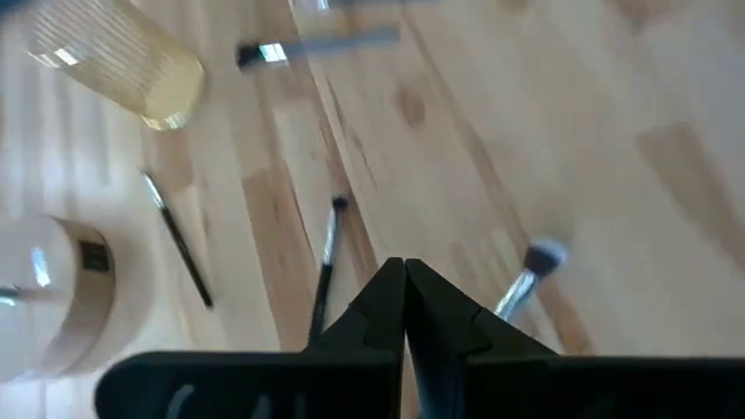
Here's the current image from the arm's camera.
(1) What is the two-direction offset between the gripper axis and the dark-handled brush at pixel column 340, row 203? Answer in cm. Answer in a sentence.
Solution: Shift 3.7 centimetres to the left and 3.4 centimetres down.
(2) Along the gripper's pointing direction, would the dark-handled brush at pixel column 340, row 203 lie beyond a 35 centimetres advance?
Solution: No
